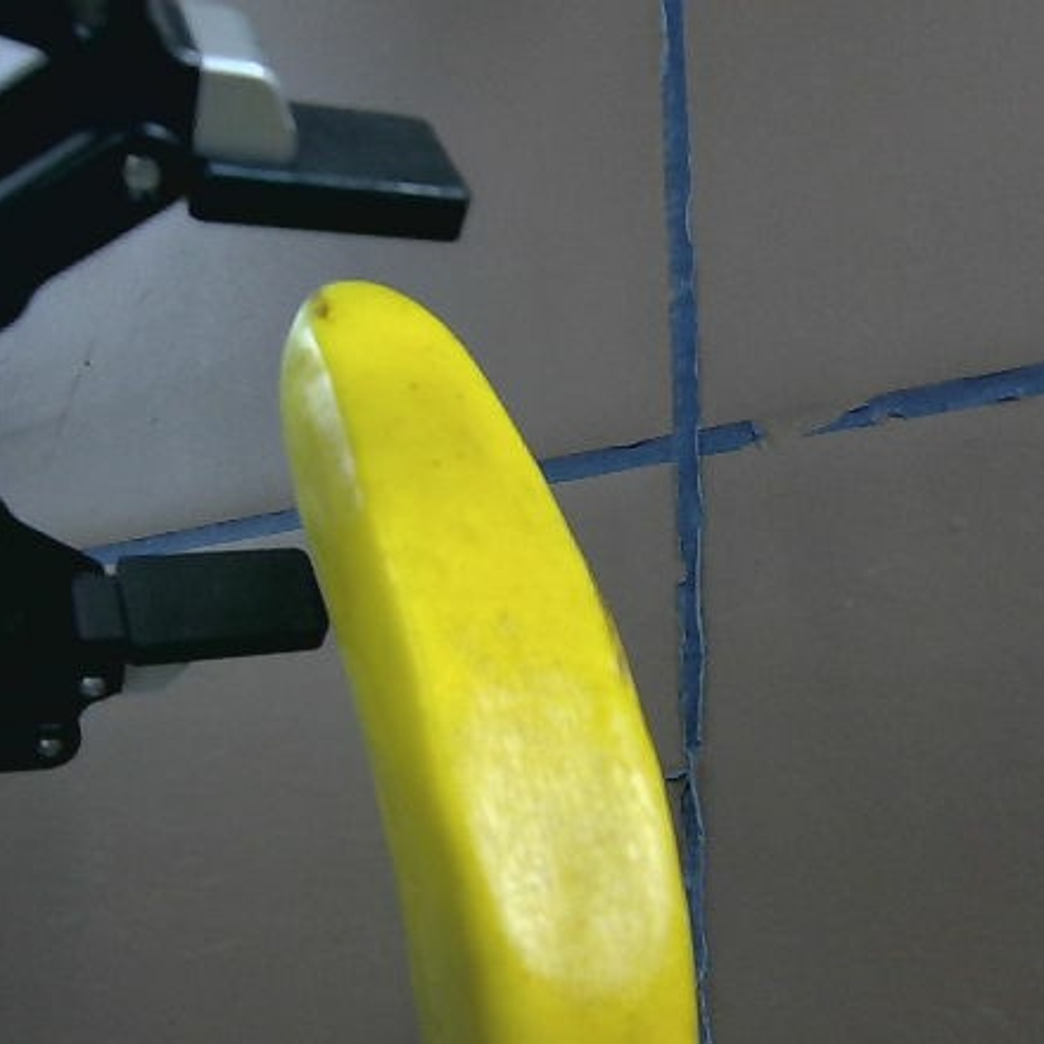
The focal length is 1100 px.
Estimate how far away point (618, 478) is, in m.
0.381
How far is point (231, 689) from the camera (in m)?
0.447
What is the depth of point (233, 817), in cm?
42.6
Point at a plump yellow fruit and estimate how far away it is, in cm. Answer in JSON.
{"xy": [523, 796], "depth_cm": 11.7}
